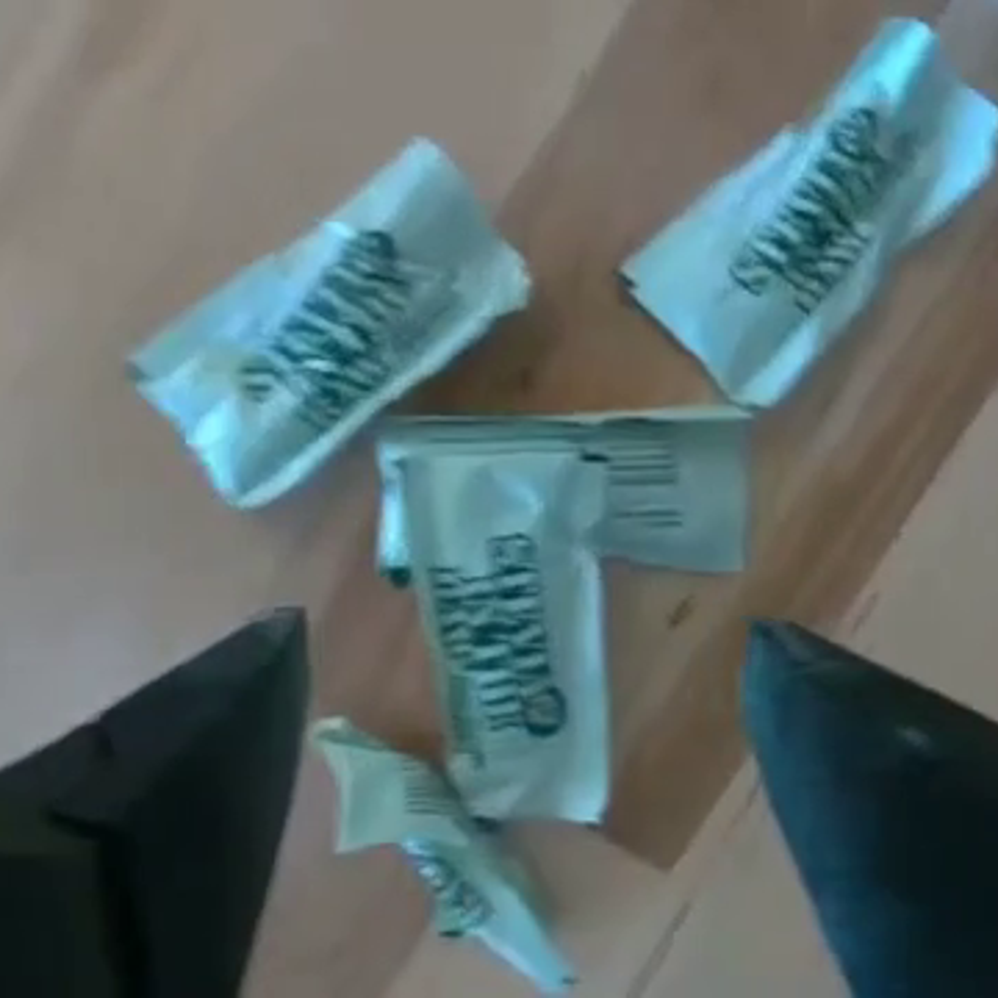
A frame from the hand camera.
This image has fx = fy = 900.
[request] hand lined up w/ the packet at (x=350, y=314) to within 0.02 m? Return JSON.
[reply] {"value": false}
